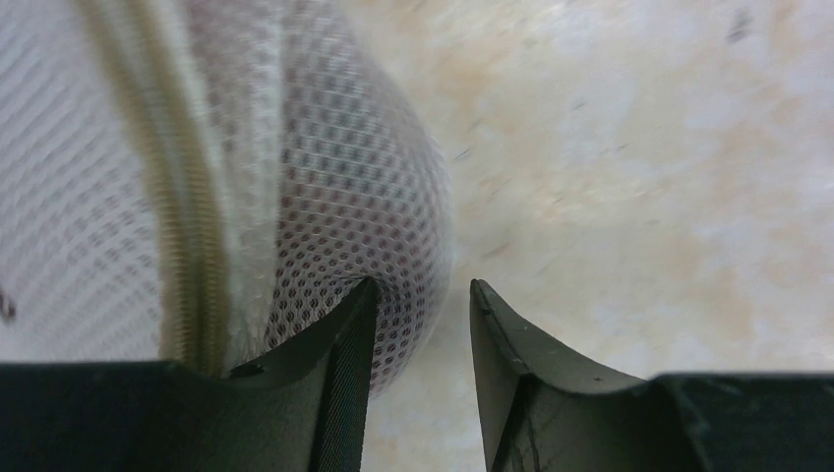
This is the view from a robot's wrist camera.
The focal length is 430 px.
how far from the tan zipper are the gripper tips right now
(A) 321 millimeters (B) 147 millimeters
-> B
